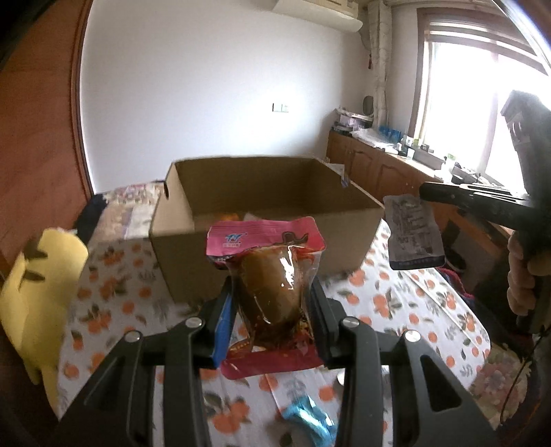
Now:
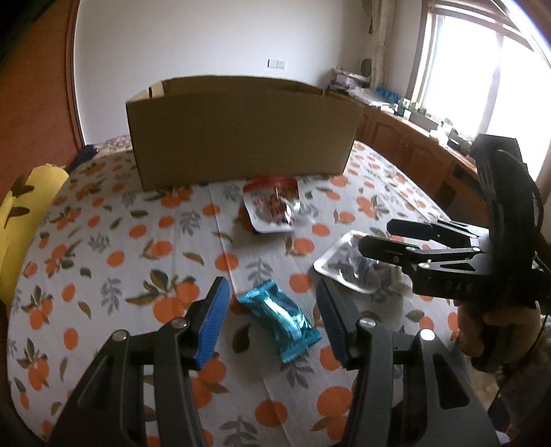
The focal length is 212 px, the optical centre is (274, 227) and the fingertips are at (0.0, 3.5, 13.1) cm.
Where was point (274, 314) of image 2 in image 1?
[309, 424]
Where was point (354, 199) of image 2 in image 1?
[371, 299]
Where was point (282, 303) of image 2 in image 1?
[315, 415]
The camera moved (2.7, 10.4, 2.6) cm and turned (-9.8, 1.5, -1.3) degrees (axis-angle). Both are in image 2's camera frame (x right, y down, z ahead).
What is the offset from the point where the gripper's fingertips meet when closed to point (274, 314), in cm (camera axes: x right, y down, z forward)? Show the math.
In image 1: (309, 424)
Lens distortion: too large to triangulate
Depth by eye ≈ 13.5 cm
Right of the camera ≈ 0.0 cm
Down from the camera ≈ 5.9 cm
Offset = (right, down, depth) − fingertips = (0.0, 5.9, 13.5) − (0.0, 3.5, 13.1) = (0.0, 2.4, 0.4) cm
Between the fingers? no
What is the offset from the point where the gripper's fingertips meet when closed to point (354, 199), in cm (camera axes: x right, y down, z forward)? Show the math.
In image 1: (371, 299)
Lens distortion: too large to triangulate
Depth by eye ≈ 28.6 cm
Right of the camera ≈ 11.5 cm
Down from the camera ≈ -4.0 cm
Offset = (right, down, depth) − fingertips = (11.5, -4.0, 28.6) − (0.0, 3.5, 13.1) = (11.5, -7.5, 15.5) cm
Between the fingers? no
